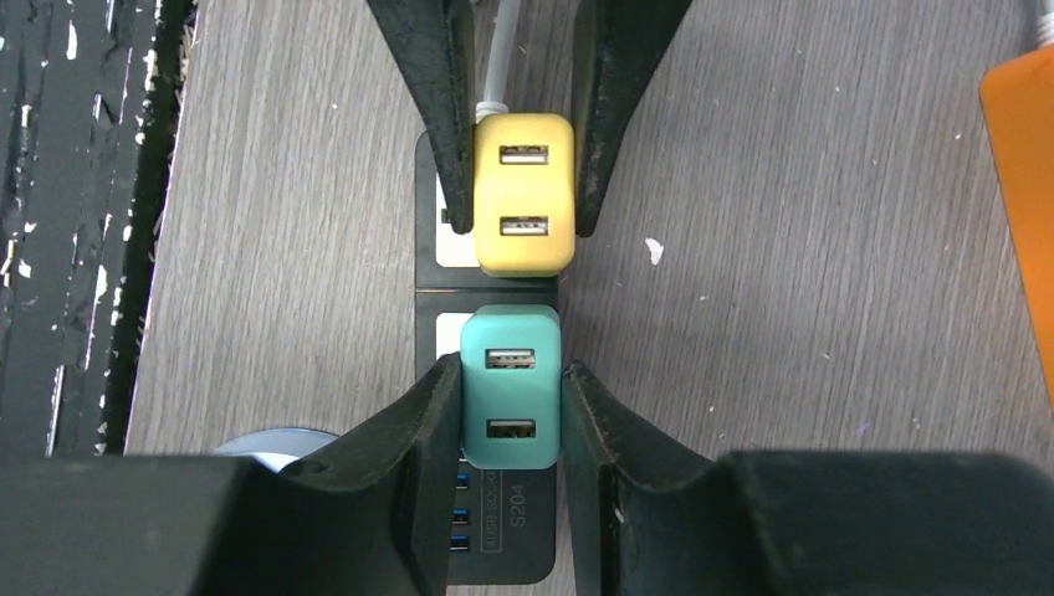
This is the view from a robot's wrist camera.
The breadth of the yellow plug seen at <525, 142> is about 25 millimeters.
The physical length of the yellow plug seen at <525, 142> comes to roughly 41 millimeters.
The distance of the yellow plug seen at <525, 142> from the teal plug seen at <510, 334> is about 48 millimeters.
